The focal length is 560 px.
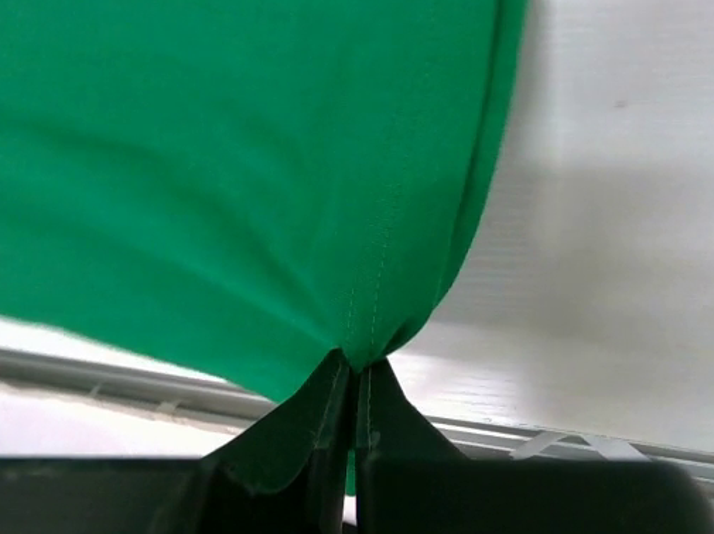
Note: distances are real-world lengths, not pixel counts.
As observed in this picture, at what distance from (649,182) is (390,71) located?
76 mm

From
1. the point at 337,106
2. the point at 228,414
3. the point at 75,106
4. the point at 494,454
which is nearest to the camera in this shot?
the point at 337,106

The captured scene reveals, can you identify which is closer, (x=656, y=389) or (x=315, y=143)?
(x=315, y=143)

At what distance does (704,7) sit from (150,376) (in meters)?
0.282

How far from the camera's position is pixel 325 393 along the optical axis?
108 mm

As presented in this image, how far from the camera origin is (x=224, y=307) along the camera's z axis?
216mm

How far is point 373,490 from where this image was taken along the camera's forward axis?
0.041 meters

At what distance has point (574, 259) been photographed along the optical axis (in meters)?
0.170

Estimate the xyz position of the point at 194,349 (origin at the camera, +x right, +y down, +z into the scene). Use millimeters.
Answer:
(-71, 36, 243)

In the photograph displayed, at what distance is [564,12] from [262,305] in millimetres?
136

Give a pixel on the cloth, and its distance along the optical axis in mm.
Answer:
(212,139), 175 mm

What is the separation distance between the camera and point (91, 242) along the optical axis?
221mm

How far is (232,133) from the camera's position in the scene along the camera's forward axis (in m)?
0.171

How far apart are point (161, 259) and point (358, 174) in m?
0.091

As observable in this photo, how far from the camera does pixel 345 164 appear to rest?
16.4cm

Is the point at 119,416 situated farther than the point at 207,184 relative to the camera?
Yes

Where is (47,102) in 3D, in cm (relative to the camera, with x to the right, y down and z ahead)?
(-10.1, -5.3, 18.7)

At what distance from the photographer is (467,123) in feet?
0.487
